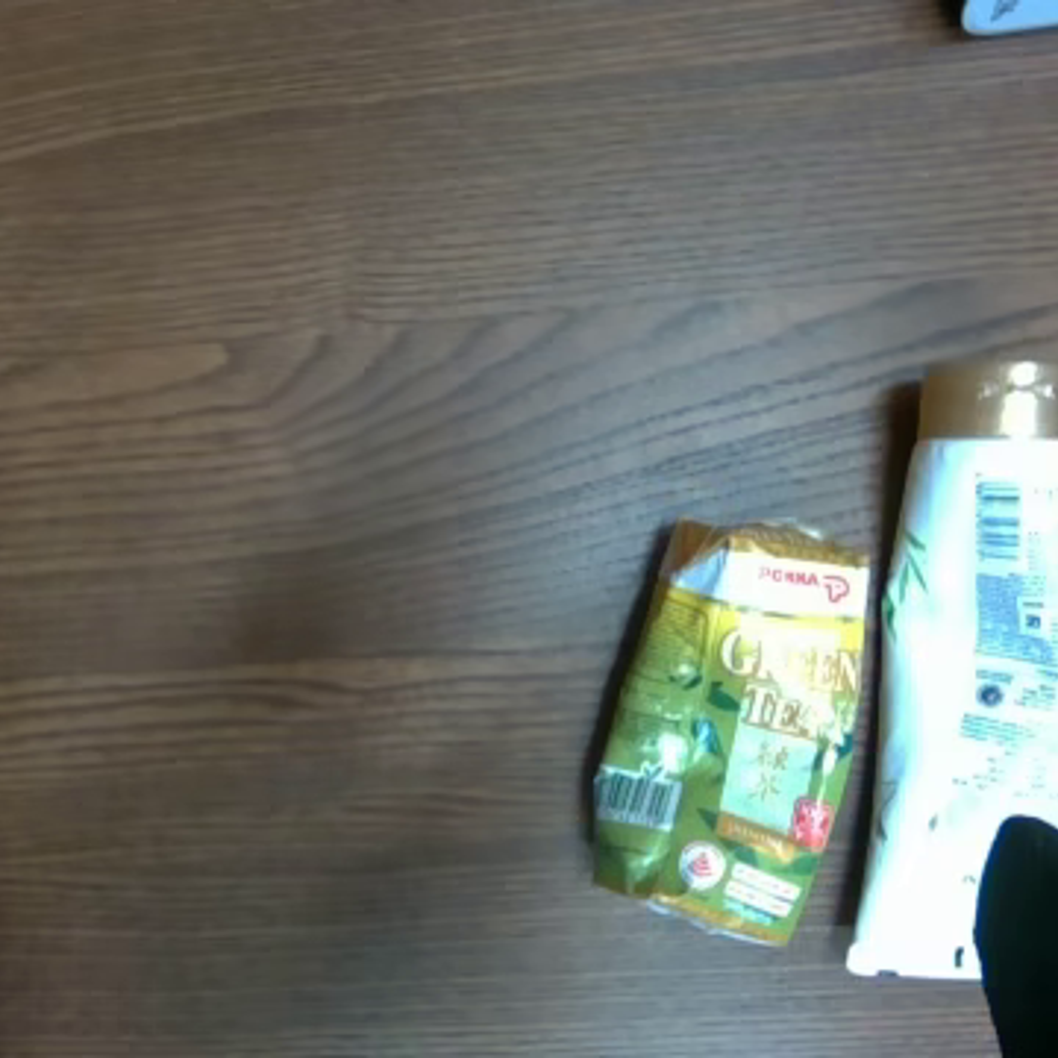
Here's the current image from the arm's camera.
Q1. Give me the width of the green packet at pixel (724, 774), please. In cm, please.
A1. 7.4 centimeters

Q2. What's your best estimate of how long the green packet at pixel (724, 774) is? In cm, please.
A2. 12.8 centimeters

